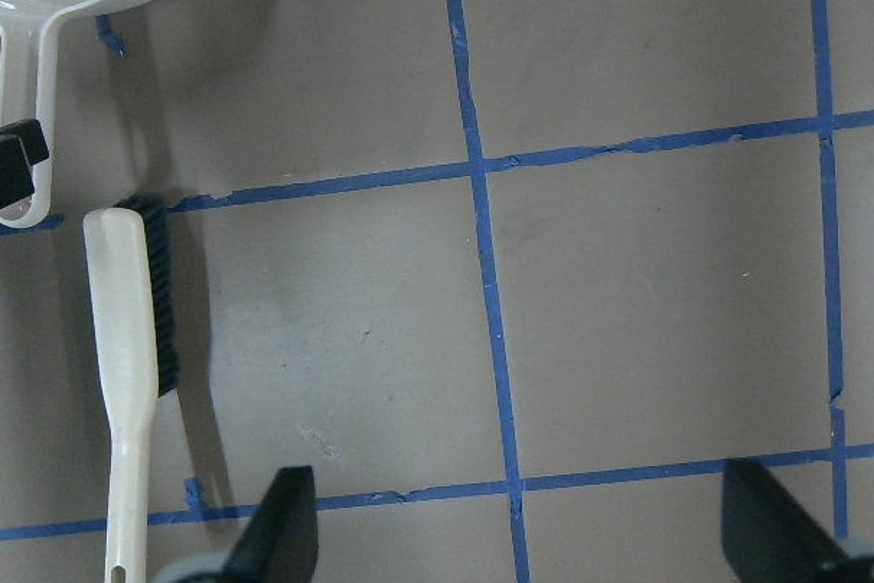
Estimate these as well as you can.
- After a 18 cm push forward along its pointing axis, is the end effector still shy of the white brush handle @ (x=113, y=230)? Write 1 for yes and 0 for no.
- 1
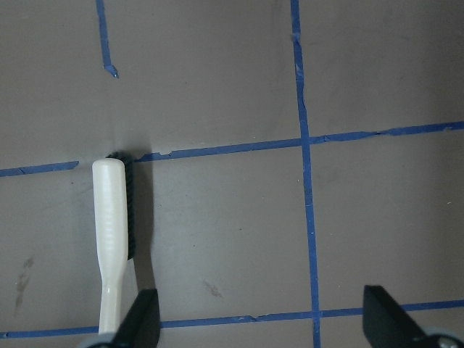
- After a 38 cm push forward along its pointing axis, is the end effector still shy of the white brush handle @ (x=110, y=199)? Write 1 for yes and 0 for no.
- 0
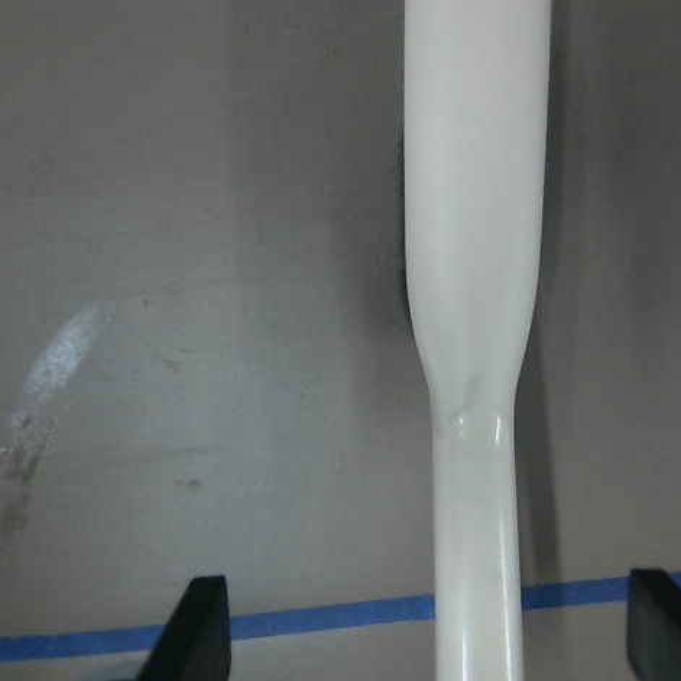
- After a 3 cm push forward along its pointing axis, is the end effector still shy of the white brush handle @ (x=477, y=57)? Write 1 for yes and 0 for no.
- 1
